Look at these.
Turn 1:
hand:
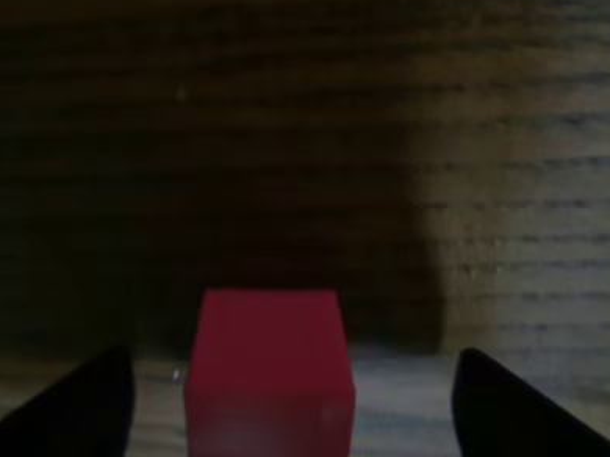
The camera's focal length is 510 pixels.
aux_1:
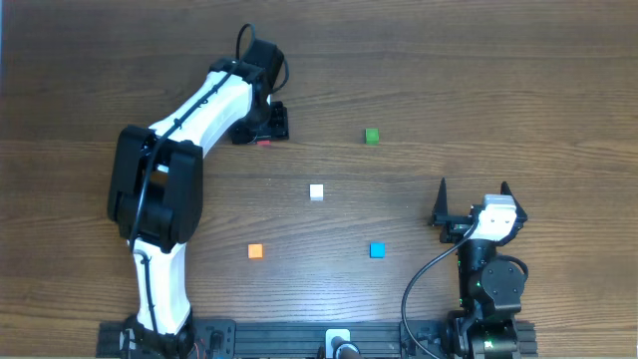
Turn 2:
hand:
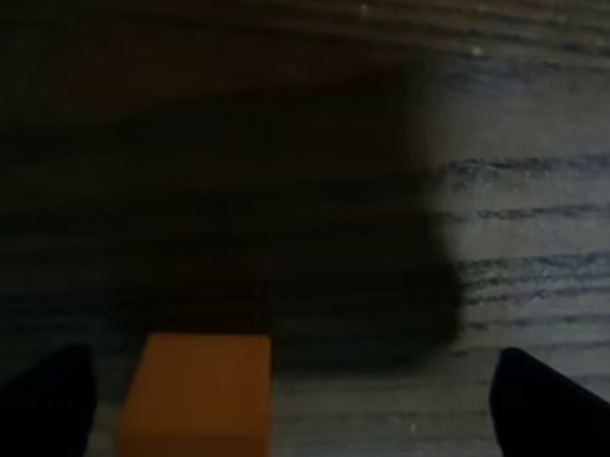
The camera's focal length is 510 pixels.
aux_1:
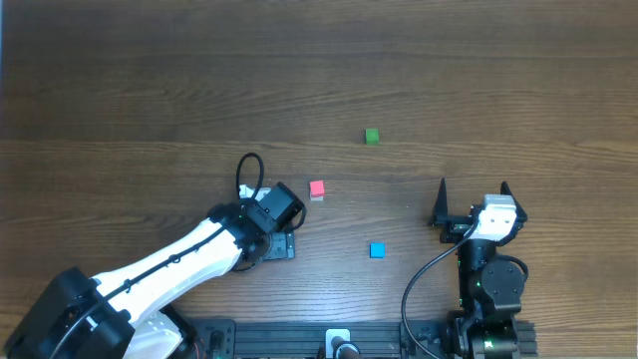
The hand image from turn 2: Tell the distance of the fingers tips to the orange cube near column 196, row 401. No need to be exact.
18 millimeters
